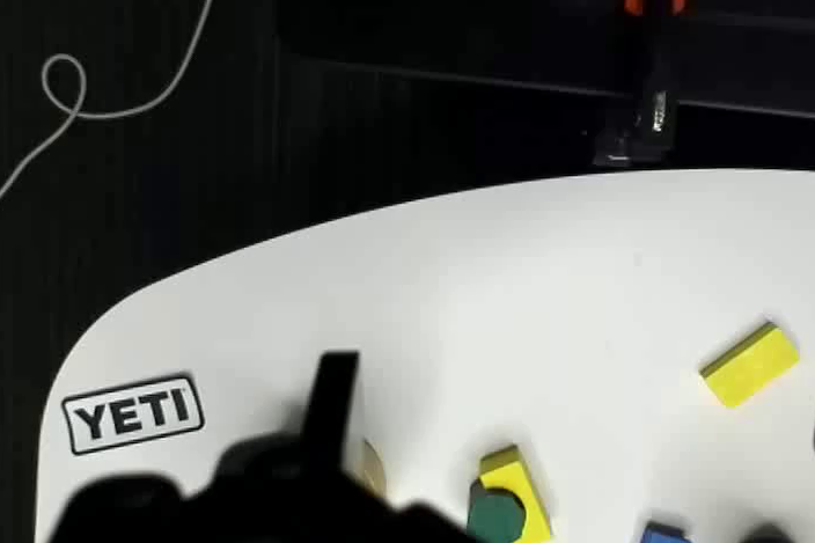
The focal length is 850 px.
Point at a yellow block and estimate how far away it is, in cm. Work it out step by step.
Pixel: (750, 365)
Endpoints: (712, 392), (788, 337)
Span in pixels = sqrt((788 - 712)**2 + (392 - 337)**2) = 94 px
Real span ~ 6.3 cm
Depth = focal length * real span / span in pixels = 850 * 6.3 / 94 = 57.0 cm
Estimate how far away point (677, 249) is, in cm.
58.3
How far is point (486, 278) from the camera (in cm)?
59.6
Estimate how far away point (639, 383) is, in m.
0.596
